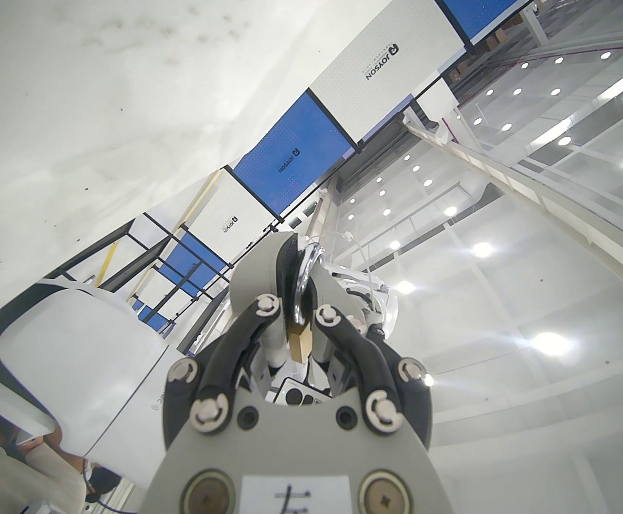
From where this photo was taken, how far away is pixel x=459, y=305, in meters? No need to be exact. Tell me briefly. 7.9 m or so.
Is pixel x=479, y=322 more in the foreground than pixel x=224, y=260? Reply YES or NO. NO
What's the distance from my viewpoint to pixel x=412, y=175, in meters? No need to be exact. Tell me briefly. Around 11.4 m.
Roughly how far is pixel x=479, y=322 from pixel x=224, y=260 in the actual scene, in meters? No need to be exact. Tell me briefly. About 7.9 m, straight-line.
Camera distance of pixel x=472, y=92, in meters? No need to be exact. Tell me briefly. Roughly 10.8 m.
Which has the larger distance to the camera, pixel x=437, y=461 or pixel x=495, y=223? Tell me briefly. I'd go with pixel x=495, y=223.
